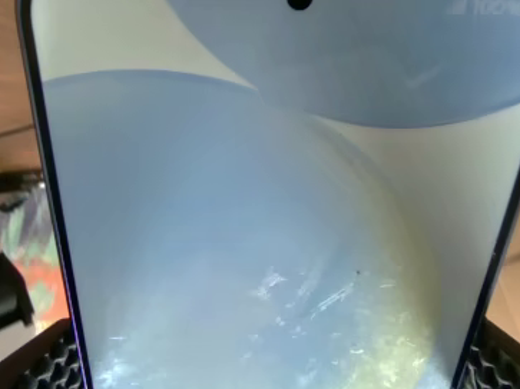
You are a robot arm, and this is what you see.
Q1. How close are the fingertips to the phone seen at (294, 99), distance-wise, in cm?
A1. 5.4 cm

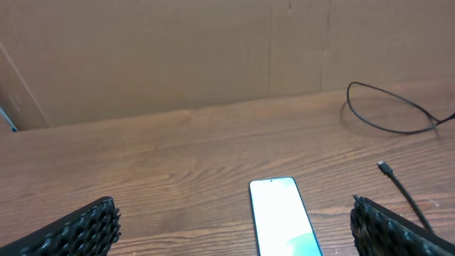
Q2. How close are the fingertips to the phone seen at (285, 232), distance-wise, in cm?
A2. 24.3 cm

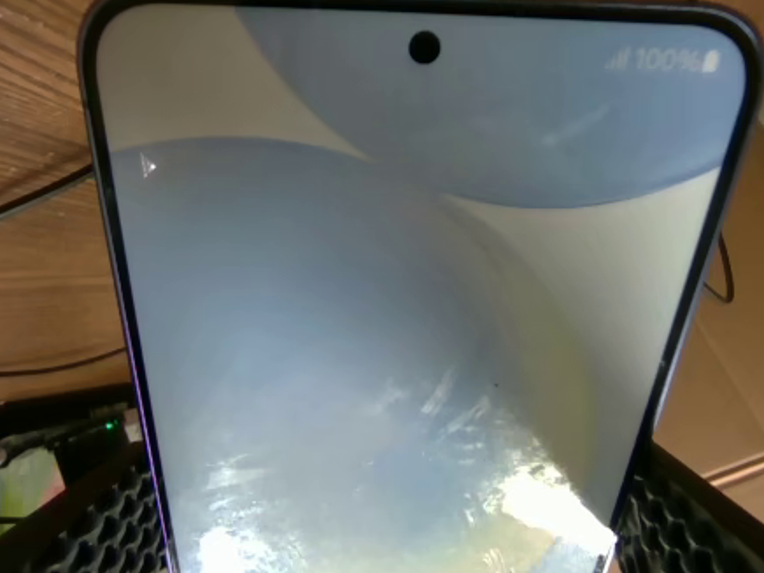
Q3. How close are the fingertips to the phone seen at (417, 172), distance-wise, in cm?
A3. 5.4 cm

